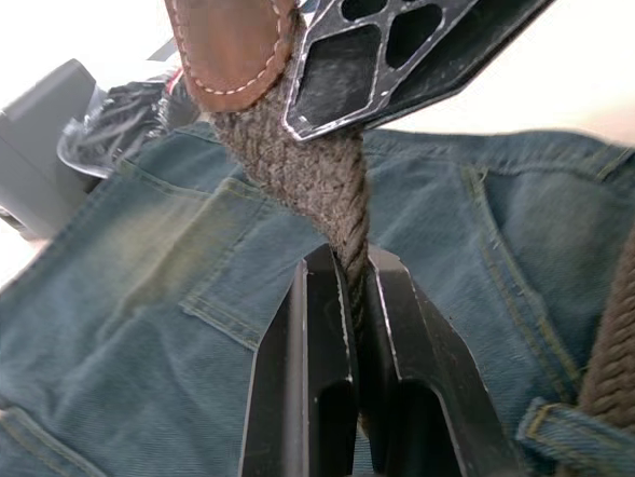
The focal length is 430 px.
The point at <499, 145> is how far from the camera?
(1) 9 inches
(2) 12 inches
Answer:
(1) 9 inches
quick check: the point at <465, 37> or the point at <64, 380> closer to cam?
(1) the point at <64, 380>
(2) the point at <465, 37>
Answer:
(2) the point at <465, 37>
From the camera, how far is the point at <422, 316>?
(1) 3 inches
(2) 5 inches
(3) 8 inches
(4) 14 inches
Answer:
(1) 3 inches
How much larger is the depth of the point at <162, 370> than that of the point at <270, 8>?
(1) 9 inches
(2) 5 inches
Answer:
(2) 5 inches
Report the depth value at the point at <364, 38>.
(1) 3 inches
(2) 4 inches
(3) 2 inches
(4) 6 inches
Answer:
(1) 3 inches
